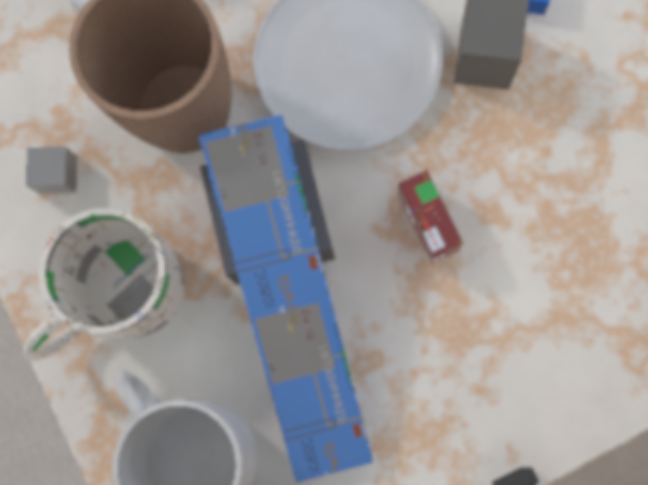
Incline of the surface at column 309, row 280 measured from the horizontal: 21°
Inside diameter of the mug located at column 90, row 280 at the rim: 73 mm
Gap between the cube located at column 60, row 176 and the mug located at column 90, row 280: 42 mm
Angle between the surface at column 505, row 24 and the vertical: 90°
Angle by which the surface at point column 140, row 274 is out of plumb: 90°
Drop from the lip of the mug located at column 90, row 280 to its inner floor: 81 mm
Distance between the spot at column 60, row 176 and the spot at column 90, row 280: 78 mm
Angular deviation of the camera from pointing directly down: 10°
